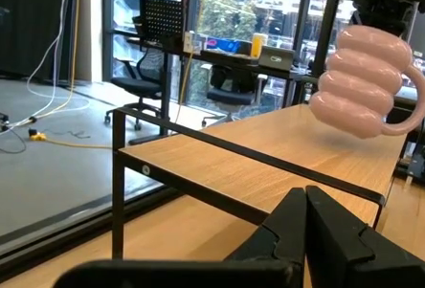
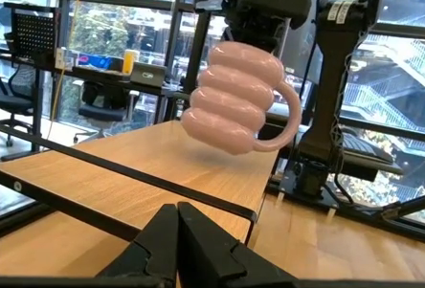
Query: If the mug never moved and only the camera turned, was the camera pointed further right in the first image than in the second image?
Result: No.
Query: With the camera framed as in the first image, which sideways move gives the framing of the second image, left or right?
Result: Right.
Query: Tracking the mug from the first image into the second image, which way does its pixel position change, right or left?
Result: Left.
